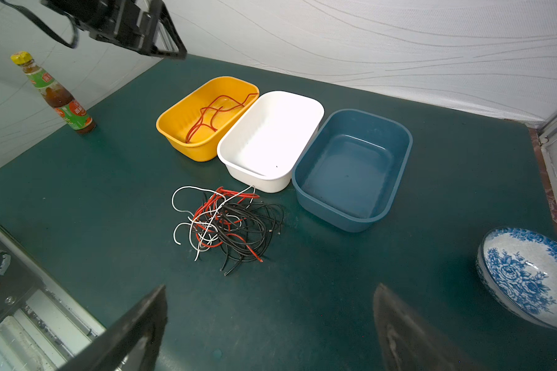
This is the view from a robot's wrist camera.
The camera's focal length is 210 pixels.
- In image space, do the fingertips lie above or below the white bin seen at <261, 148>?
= below
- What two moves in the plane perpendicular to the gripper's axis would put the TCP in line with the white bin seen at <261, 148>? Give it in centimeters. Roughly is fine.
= left 2, down 8
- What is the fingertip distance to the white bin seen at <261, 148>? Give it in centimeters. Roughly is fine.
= 42
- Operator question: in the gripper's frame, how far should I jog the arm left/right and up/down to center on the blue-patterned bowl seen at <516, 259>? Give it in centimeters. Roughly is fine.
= right 36, down 15
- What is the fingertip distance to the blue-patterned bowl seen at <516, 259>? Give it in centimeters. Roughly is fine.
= 42
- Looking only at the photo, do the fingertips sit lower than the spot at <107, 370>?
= no
